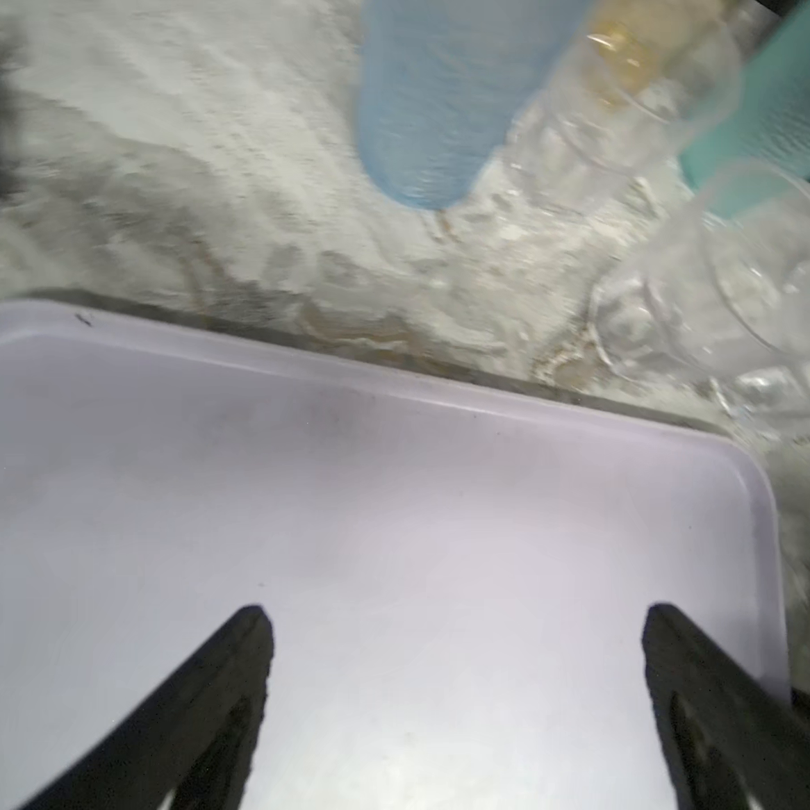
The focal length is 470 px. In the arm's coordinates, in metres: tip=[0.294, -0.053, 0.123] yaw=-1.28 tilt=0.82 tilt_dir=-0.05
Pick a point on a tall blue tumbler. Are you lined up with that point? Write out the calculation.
Tall blue tumbler: at (464, 38)
Going straight down, the gripper lands at: (372, 574)
Error right in the image ≈ 0.004 m
Error up in the image ≈ 0.156 m
Image right, in the arm's axes = (cos(yaw), sin(yaw)) = (cos(-1.28), sin(-1.28)) = (0.287, -0.958)
Image up, in the arm's axes = (-sin(yaw), cos(yaw)) = (0.958, 0.287)
Move = error right · image right + error up · image up = 0.004 · (0.287, -0.958) + 0.156 · (0.958, 0.287) = (0.151, 0.041) m
New position = tip + move = (0.294, -0.053) + (0.151, 0.041) = (0.445, -0.012) m
Length of the move = √(0.151² + 0.041²) = 0.156 m
Lined up (within 0.02 m)? 0.156 ≥ 0.02, so no
